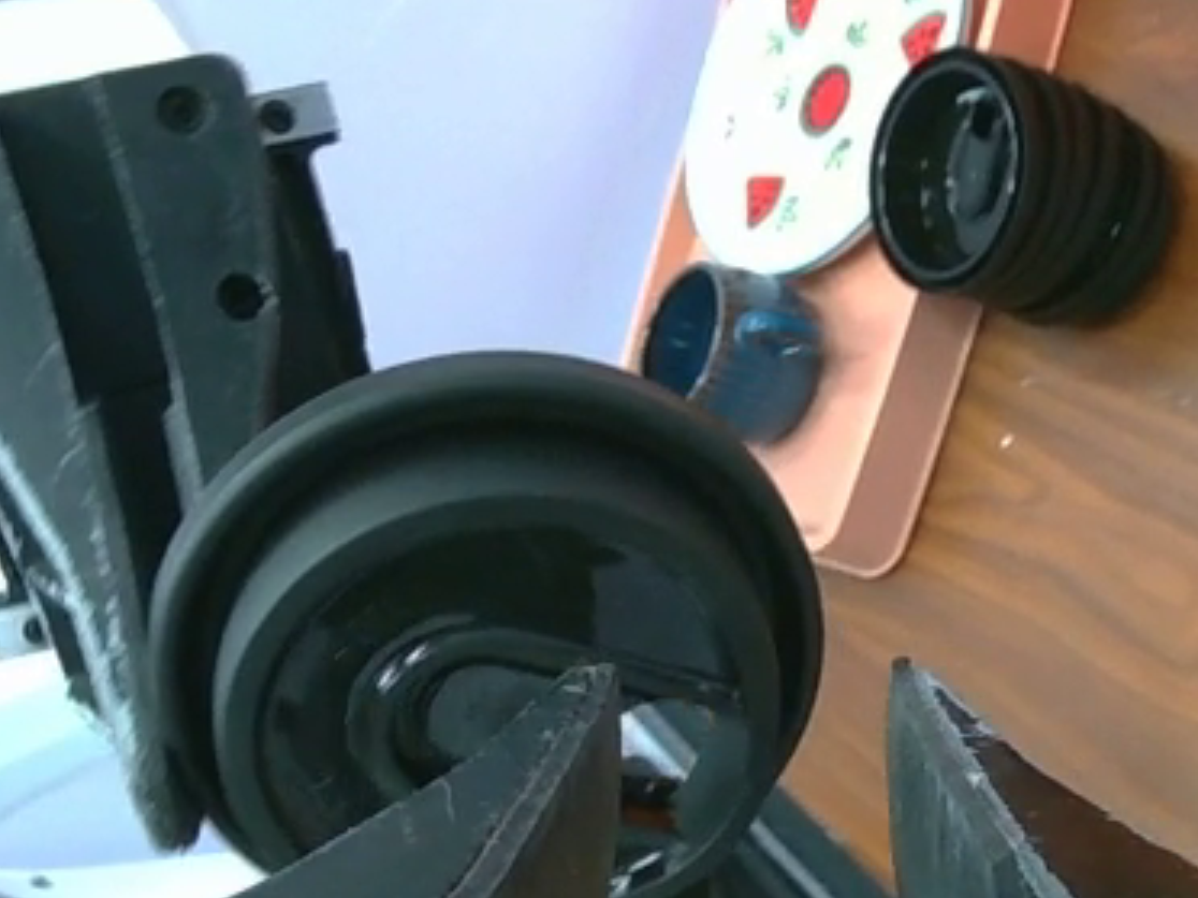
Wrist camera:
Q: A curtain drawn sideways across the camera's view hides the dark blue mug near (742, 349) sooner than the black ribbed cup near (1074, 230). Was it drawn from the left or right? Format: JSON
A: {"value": "left"}
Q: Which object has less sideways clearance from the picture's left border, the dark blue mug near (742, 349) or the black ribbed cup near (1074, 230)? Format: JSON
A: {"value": "the dark blue mug"}
